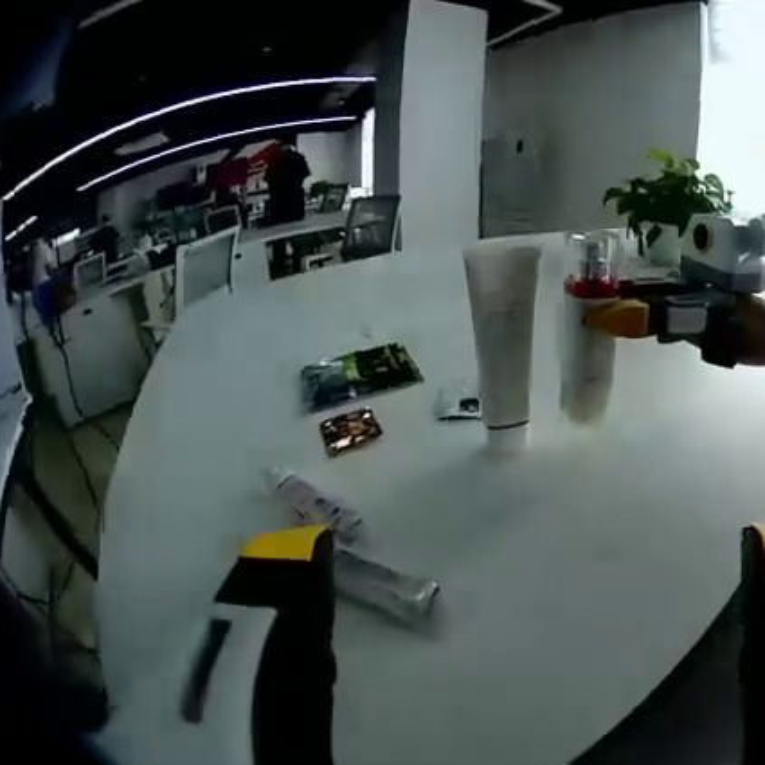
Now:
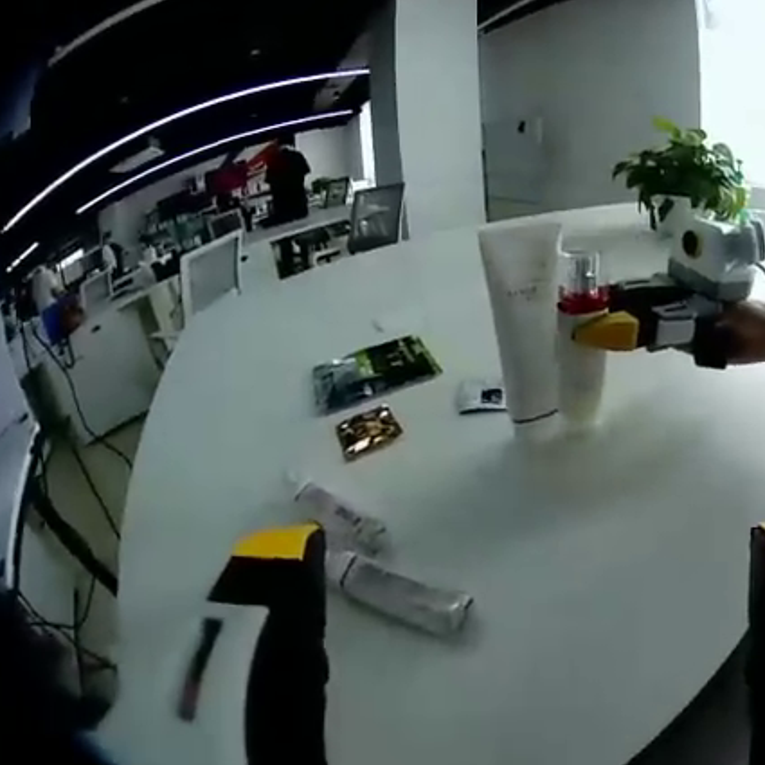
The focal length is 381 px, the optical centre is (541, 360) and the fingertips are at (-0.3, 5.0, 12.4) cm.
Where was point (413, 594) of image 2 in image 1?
[384, 582]
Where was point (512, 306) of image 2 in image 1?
[492, 324]
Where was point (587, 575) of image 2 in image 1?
[553, 573]
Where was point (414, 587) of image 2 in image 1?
[387, 575]
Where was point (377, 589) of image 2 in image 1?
[352, 576]
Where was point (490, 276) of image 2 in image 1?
[473, 292]
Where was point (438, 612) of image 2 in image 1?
[406, 599]
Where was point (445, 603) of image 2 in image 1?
[414, 591]
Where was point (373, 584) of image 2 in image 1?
[349, 571]
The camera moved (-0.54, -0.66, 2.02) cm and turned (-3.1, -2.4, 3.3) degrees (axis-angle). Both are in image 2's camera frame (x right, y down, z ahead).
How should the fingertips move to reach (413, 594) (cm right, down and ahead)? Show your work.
Match in image 1: (384, 582)
Lens distortion: large, but it has little effect on this depth
With the camera's turn undone = (384, 582) rotated by (3.1, 2.4, -3.3) degrees = (418, 560)
Disparity in y = 560 − 594 = -34 px
Pixels from centre = 560 − 360 = 200 px
Depth = (focal length × move down − pixels from centre × move ahead) ÷ disparity = (381 × (-0.66) − 200 × 2.02) ÷ (-34) = (-251.46 − 404) ÷ (-34) = -655.46 ÷ (-34) = 19.3 cm
Right of the camera ≈ -8.0 cm
Down from the camera ≈ 14.5 cm
From the fingertips = (right, down, depth) − fingertips = (-8.0, 14.5, 19.3) − (-0.3, 5.0, 12.4) = (-7.7, 9.5, 6.9) cm
Is that point where the fingertips would close? no
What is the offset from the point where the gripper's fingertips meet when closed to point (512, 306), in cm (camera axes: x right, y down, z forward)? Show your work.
Match in image 1: (492, 324)
Lens distortion: small
With the camera's turn undone = (492, 324) rotated by (3.1, 2.4, -3.3) degrees = (505, 306)
Disparity in x = 505 − 512 = -7 px, too small to triangulate
Depth ≈ 25.9 cm
Right of the camera = (x − centre x) × depth ÷ focal length = (512 − 541) × 25.9 ÷ 381 = -2.0 cm
Down from the camera = (y − centre y) × depth ÷ focal length = (306 − 360) × 25.9 ÷ 381 = -3.7 cm
From the fingertips = (right, down, depth) − fingertips = (-2.0, -3.7, 25.9) − (-0.3, 5.0, 12.4) = (-1.7, -8.7, 13.5) cm
Is that point where the fingertips would close? no
